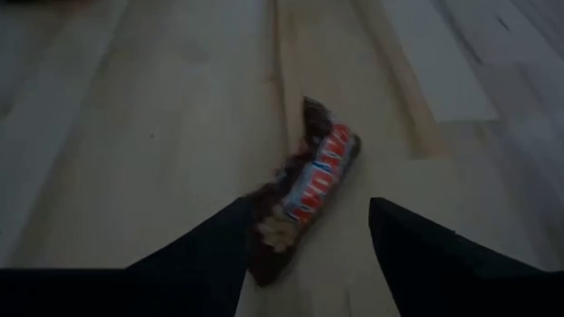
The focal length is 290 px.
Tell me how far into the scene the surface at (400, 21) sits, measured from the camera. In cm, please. About 25.0 centimeters.
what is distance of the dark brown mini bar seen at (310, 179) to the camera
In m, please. About 0.142 meters.
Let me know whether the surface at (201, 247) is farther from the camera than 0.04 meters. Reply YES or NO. YES.
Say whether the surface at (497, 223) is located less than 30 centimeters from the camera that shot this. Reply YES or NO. YES.
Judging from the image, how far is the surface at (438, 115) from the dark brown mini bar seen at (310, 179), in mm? About 105 millimeters.
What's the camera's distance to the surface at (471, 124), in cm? About 18.3 centimeters.
